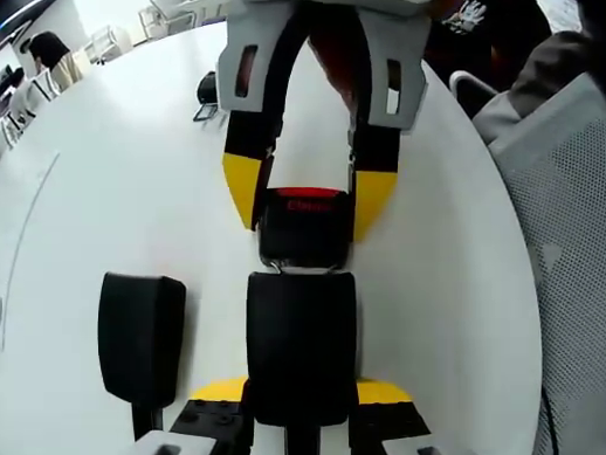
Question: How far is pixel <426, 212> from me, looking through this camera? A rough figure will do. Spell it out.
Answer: Sixteen centimetres.

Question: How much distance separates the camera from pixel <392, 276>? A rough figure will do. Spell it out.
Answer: Fourteen centimetres.

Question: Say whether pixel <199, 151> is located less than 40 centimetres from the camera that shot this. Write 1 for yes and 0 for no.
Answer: 1

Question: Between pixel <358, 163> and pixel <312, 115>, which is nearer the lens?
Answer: Pixel <358, 163>.

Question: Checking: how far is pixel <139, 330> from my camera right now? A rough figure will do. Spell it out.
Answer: Nine centimetres.

